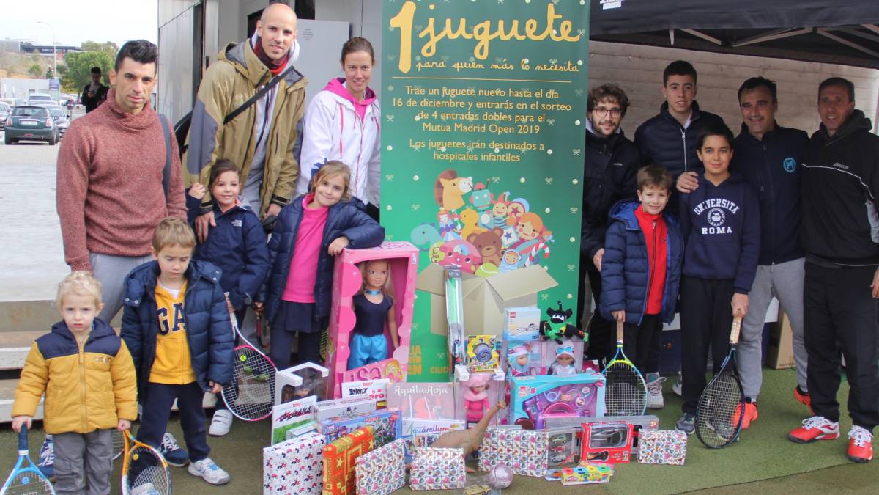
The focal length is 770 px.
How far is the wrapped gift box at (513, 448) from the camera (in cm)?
399.4
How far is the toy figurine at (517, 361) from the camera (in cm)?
448.8
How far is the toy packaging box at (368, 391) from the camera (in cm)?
407.0
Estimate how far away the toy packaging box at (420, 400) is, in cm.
418.8
